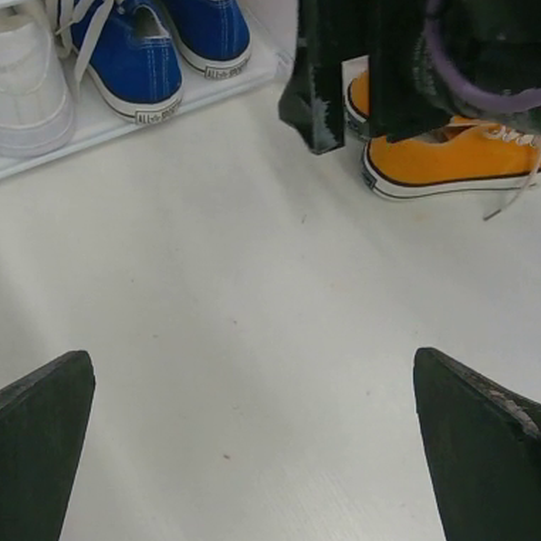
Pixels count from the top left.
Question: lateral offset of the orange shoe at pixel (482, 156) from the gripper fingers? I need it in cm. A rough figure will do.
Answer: right 21

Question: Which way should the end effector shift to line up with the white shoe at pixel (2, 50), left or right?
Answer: left

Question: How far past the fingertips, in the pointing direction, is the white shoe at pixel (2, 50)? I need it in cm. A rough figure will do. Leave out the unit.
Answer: 27

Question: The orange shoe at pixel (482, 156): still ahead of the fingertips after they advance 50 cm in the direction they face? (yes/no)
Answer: no

